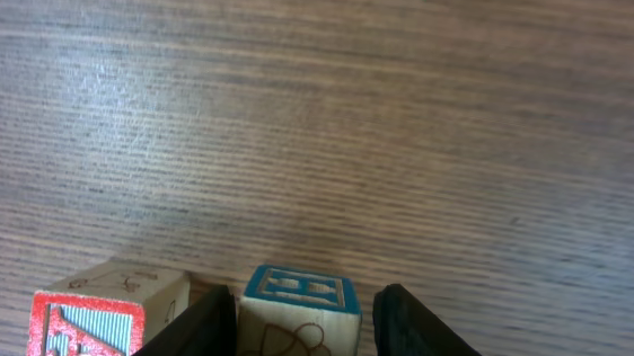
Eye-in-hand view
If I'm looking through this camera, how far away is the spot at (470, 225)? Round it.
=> Approximately 12cm.
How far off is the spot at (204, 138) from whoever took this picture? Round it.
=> About 12cm from the camera.
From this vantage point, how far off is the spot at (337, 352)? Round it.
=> Around 8cm.
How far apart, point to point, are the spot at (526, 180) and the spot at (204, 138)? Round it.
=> They're about 10cm apart.
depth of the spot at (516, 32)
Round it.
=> It's 12cm away.
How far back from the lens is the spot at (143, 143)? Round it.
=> About 12cm from the camera.
